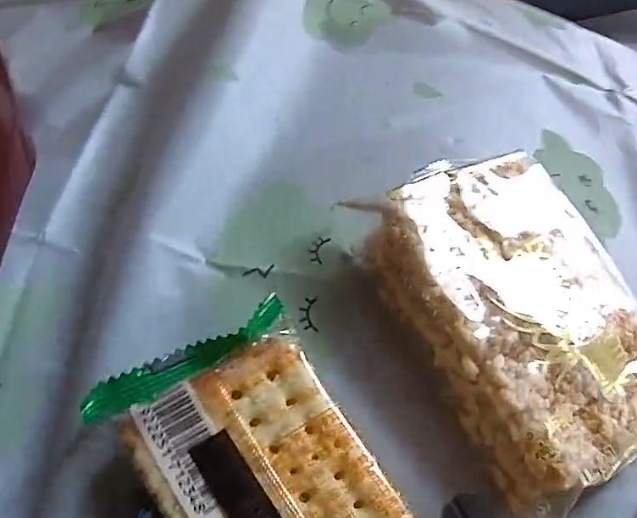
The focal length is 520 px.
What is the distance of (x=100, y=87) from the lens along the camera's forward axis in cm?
18.8

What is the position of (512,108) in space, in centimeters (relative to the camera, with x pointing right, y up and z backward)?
(8.7, 7.1, -21.8)

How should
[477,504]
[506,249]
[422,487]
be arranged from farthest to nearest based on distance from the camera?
[506,249] > [422,487] > [477,504]

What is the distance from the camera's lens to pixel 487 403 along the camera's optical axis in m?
0.122

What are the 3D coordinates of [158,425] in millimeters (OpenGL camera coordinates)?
(-34, -35, -103)

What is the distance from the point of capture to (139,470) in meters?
0.099

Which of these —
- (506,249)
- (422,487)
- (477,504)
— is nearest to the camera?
(477,504)

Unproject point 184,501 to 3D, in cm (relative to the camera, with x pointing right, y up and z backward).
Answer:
(-2.8, -4.9, -9.5)

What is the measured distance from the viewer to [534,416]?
0.117 metres

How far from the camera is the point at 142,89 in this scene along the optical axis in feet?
0.611

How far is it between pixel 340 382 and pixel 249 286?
3.7 cm

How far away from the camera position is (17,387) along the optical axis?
0.124 meters

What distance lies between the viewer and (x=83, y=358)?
0.126 m

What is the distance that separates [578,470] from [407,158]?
0.120 meters

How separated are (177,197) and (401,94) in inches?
4.13

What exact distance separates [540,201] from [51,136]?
17.2 cm

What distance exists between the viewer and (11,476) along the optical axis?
0.360 ft

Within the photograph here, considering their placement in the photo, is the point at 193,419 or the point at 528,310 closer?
the point at 193,419

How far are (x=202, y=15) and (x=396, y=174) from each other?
4.29 inches

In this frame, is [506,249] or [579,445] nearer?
[579,445]

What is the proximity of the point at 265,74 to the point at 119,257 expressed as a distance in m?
0.093

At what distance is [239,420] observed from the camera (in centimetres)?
10.4
